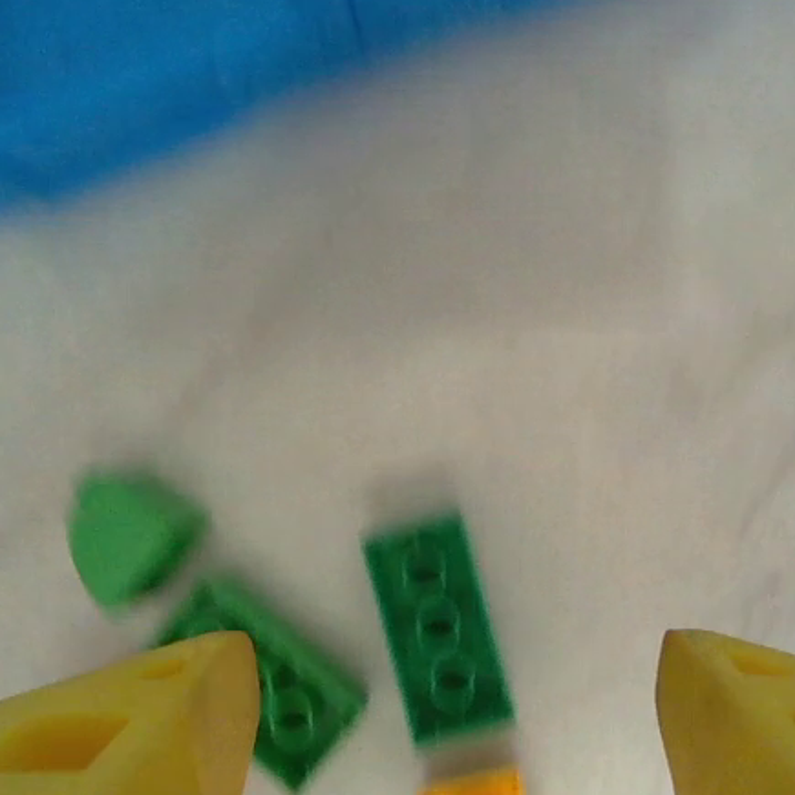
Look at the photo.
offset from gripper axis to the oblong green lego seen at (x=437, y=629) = left by 0.4 cm, then down by 8.3 cm
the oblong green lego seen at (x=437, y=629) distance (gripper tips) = 12.5 cm
